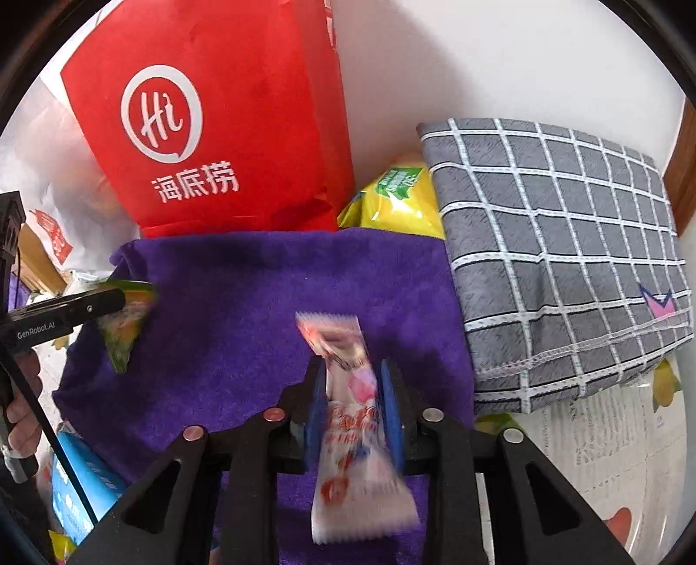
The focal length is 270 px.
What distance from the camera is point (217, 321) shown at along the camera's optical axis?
0.631 feet

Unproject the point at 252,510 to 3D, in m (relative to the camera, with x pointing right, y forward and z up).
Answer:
(-0.021, 0.039, -0.044)

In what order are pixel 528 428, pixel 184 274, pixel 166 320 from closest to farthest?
pixel 528 428, pixel 166 320, pixel 184 274

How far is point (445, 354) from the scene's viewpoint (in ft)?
0.440

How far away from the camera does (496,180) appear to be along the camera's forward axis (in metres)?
0.169

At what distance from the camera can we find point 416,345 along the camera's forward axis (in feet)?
0.493

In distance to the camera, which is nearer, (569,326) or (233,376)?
(569,326)

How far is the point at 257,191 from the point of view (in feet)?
0.574

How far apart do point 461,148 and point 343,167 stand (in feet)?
0.333

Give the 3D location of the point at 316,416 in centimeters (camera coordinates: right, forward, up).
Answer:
(-1.2, 8.1, -3.9)

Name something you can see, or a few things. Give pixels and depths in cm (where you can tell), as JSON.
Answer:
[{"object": "yellow snack bag", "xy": [396, 200], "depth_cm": 19.2}, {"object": "green packet", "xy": [124, 322], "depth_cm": 16.4}, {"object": "grey checked cloth", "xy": [566, 261], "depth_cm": 14.9}, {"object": "blue pack", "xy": [83, 483]}]

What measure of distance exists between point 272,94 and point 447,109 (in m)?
0.166

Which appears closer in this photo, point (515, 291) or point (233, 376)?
point (515, 291)

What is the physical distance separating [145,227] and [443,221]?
29.3 centimetres

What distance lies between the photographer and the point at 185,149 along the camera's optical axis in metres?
0.143

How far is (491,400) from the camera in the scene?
12.3 cm

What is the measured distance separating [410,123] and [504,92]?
0.337ft

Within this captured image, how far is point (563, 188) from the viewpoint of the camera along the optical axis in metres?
0.162
